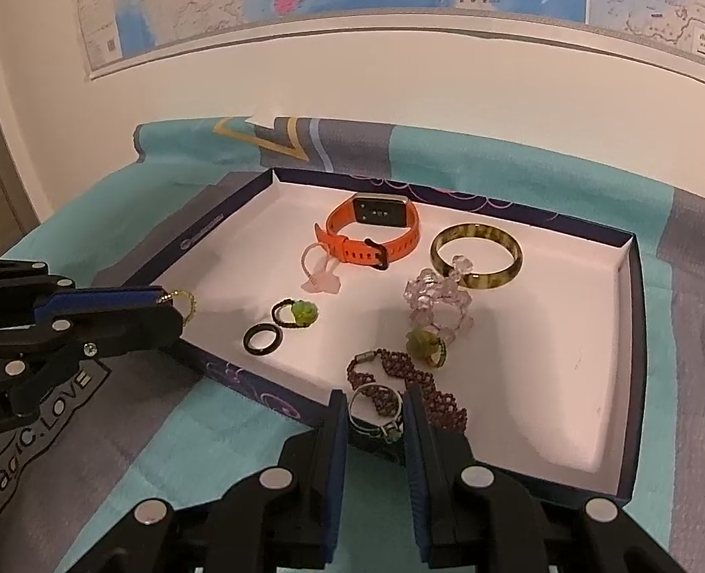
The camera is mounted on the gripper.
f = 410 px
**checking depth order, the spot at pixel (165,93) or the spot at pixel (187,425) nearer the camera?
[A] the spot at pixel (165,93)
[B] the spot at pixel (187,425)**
B

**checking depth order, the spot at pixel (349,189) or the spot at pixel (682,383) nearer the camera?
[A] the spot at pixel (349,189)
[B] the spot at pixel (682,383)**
B

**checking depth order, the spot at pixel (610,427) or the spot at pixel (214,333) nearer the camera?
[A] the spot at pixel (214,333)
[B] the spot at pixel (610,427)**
B

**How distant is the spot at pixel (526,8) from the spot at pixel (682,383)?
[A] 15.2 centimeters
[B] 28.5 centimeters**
B

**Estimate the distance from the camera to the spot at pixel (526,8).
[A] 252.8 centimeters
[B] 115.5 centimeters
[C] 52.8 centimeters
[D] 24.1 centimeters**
D

